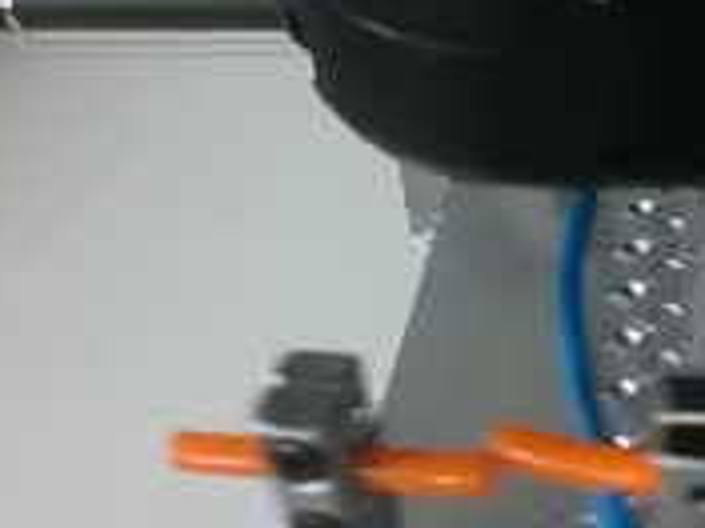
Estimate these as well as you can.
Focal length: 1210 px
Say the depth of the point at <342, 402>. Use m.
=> About 0.08 metres.
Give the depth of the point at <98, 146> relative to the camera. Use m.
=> About 1.82 metres.
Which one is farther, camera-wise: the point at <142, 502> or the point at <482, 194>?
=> The point at <142, 502>.
